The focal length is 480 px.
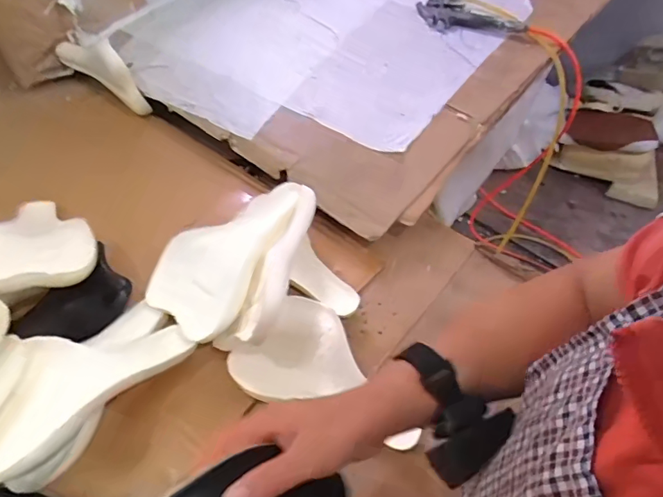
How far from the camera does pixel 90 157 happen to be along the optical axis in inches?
32.23

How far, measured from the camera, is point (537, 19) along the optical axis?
39.36 inches

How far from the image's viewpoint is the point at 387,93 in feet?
2.798

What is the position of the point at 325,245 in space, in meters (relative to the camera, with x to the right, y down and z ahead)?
(-0.009, -0.005, 0.738)

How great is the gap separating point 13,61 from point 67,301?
2.158 ft

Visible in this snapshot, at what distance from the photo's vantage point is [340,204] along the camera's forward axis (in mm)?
730

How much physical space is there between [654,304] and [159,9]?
1.694 metres

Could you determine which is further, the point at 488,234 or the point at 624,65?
the point at 624,65

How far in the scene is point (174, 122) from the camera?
905 millimetres

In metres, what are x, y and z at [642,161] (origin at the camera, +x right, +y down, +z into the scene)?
(1.088, -0.303, 1.587)

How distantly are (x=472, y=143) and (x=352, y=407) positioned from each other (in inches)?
21.82

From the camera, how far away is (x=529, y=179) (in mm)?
1576

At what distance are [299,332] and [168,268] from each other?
189 mm

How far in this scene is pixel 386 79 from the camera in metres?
0.871

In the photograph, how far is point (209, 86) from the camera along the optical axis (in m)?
0.868

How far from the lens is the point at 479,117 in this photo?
788mm

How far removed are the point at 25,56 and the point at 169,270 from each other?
27.24 inches

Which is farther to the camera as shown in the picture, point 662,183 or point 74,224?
point 662,183

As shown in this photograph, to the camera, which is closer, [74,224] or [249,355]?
[249,355]

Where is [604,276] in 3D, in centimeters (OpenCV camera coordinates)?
(21.1, 2.1, 35.7)

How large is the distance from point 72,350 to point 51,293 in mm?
101

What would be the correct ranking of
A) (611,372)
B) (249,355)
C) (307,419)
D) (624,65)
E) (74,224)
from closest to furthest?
(611,372) → (307,419) → (249,355) → (74,224) → (624,65)

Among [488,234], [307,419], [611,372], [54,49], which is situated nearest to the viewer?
[611,372]
